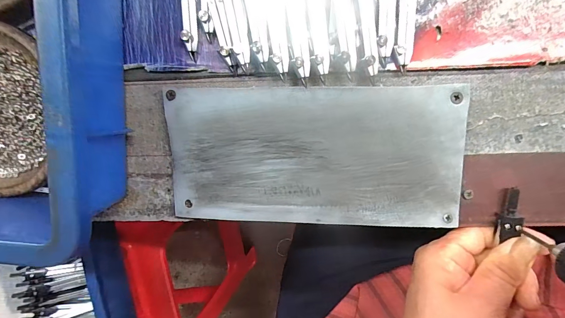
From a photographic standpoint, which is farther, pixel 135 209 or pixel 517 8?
pixel 135 209

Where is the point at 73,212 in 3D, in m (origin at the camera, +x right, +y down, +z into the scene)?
(-0.107, 0.027, 0.162)

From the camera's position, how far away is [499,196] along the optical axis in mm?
216

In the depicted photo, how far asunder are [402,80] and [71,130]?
0.199 meters

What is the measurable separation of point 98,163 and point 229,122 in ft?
0.275

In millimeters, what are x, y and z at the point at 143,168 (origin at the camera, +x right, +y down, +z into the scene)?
(-104, 7, 237)

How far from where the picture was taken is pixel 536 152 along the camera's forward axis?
0.210m

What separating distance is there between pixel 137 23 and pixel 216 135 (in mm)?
96

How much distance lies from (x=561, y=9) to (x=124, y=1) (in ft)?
0.930

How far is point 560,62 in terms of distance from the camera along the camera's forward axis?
0.200 m

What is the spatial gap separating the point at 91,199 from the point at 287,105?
0.430ft

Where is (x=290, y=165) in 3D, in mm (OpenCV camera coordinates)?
(6, 5, 220)

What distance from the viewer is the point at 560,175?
21.1 cm

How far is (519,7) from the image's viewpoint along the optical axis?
198mm

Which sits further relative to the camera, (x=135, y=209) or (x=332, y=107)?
(x=135, y=209)

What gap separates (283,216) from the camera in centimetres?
22.5

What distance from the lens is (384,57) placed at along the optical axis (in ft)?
0.683

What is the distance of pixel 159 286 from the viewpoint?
486 millimetres

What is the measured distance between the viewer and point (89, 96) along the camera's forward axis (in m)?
0.179

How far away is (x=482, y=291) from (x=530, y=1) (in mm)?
181
